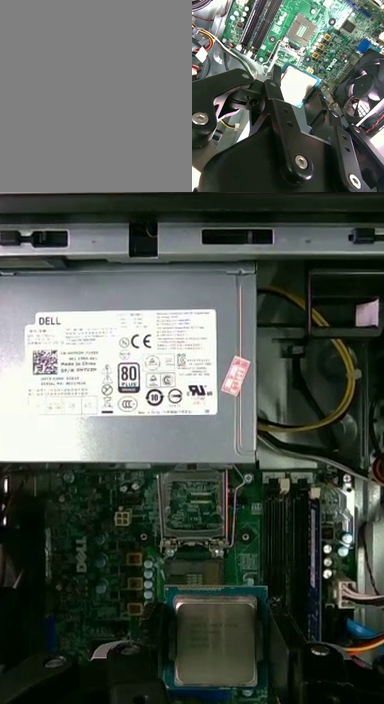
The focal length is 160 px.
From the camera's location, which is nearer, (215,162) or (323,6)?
(215,162)

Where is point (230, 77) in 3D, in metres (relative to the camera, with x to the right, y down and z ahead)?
(-0.036, -0.012, 0.097)

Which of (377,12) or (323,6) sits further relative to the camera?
(323,6)

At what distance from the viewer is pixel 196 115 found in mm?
64

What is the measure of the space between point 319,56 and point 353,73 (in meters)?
0.071

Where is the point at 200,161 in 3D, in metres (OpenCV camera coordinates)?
(-0.033, 0.025, 0.059)

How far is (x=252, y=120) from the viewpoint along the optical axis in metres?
0.109

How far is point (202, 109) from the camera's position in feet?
0.223

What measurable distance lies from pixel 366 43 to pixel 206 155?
0.300 m

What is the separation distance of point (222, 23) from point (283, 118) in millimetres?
257

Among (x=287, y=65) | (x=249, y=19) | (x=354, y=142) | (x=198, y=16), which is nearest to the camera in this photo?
(x=354, y=142)

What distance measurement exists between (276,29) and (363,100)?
18.0 centimetres

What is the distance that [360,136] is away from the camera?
11.2cm

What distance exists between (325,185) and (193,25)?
279 millimetres

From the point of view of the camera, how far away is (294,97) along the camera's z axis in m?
0.154

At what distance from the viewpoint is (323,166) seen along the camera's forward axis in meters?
0.075

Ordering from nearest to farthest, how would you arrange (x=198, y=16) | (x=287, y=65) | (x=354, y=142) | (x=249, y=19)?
(x=354, y=142) < (x=287, y=65) < (x=249, y=19) < (x=198, y=16)

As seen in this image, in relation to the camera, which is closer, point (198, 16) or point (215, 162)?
point (215, 162)

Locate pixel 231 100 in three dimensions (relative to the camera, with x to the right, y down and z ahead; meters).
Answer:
(-0.037, 0.003, 0.102)

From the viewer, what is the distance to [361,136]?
0.114m

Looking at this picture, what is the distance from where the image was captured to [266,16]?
25.6 cm

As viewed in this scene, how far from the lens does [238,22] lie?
0.834ft
